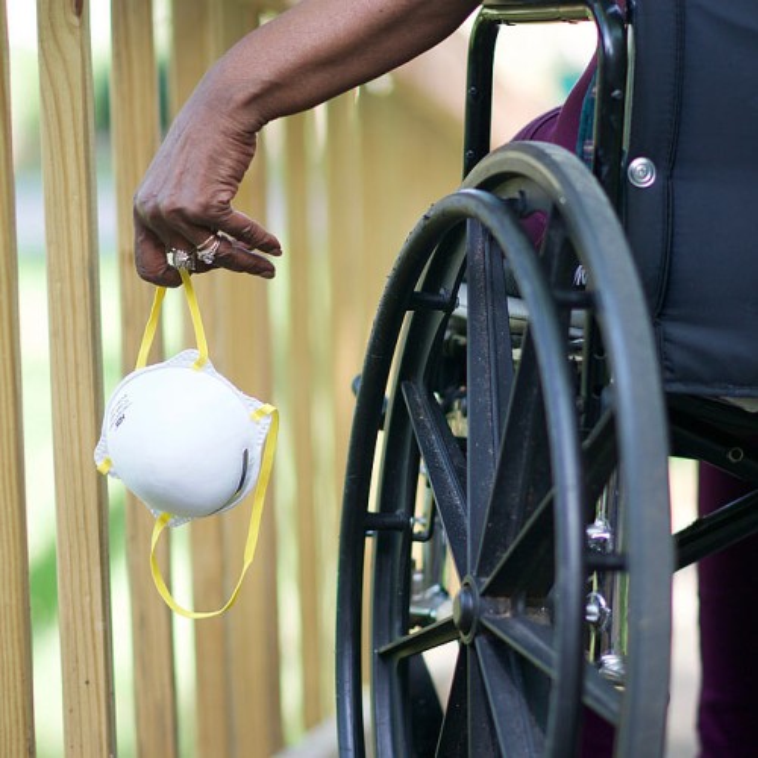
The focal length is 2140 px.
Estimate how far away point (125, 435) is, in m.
1.62
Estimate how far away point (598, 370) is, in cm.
146.2
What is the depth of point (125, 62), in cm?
195.4
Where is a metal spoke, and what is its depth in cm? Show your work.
Location: (485, 370)
Edge pixels: (473, 555), (504, 206)
Size in pixels = √((504 - 473)² + (555 - 206)²) = 350 px
True size ≈ 25.1 cm
Distance = focal length × true size / size in pixels = 2140 × 25.1 / 350 = 153.5 cm
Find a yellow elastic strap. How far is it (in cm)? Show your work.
Location: (250, 529)
Edge pixels: (175, 611), (278, 411)
Size in pixels = √((278 - 175)² + (611 - 411)²) = 225 px
True size ≈ 17.8 cm
Distance = focal length × true size / size in pixels = 2140 × 17.8 / 225 = 169.3 cm
